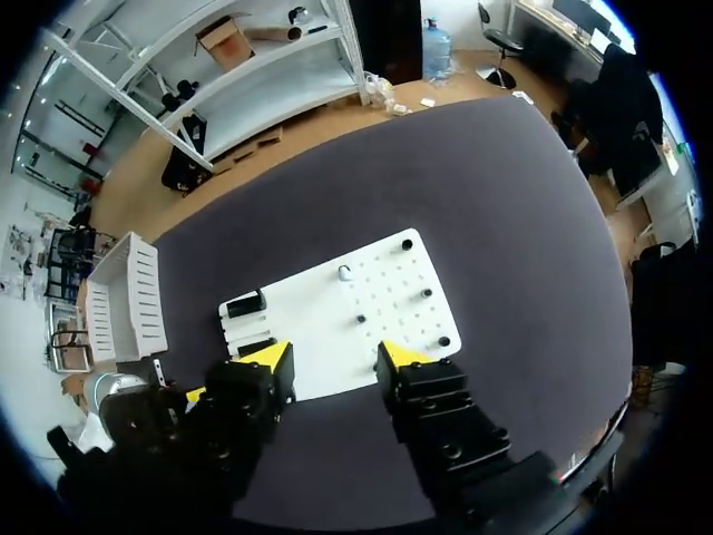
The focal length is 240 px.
By my estimate, the board at (329, 328) is 10.8 in from the camera.
The depth at the spot at (430, 399) is 2.6 in.
In the comparison between the spot at (334, 408) and the spot at (262, 311), the closer to the camera is the spot at (334, 408).
The spot at (281, 62) sits 46.5 in from the camera.
The distance from the camera to the spot at (428, 152) comes out to 12.1 in.
The spot at (433, 274) is at a depth of 10.4 in.
